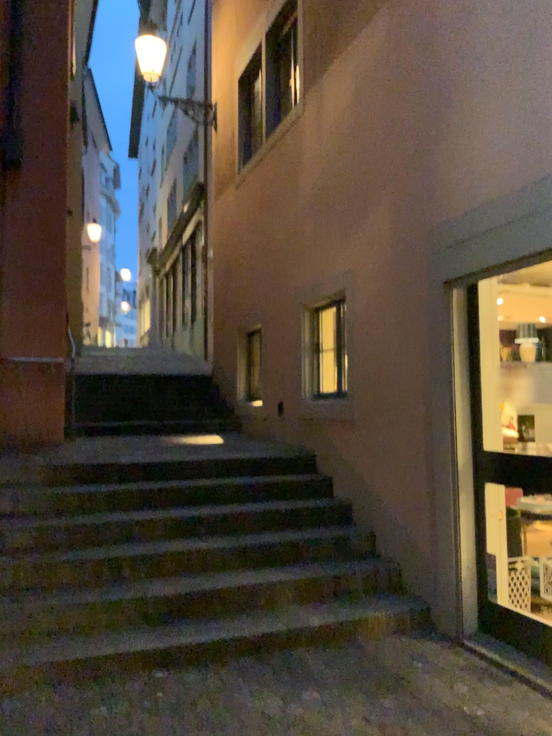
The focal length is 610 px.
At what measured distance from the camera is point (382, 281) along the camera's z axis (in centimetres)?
453

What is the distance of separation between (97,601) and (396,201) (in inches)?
128

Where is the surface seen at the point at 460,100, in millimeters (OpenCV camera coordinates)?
(1119, -1567, 3715)

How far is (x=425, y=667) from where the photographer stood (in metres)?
3.27

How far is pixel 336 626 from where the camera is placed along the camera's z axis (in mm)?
3684

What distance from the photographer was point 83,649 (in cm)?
332

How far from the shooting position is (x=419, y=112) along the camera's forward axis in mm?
4133

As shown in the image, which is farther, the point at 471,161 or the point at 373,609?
the point at 373,609

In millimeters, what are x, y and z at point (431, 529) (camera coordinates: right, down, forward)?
(990, 1070, 3893)

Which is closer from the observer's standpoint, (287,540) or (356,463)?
(287,540)

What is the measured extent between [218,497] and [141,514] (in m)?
0.65

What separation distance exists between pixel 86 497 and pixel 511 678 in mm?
3047

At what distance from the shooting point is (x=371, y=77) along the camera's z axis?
4.79 meters

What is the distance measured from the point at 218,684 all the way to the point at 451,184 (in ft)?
10.2

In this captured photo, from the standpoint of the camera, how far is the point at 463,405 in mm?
3748

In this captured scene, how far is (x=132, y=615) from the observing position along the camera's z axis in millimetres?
3588

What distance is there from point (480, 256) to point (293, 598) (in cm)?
238

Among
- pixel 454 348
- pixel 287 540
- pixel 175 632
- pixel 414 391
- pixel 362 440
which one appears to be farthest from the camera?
pixel 362 440

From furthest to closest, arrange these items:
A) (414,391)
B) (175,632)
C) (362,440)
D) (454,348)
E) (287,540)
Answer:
(362,440), (287,540), (414,391), (454,348), (175,632)

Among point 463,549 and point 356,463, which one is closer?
point 463,549

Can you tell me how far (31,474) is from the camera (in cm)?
471

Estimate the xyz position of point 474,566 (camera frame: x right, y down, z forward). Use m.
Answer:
(1.22, 1.27, 3.77)

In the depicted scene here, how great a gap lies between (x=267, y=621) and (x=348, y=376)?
2.06 metres
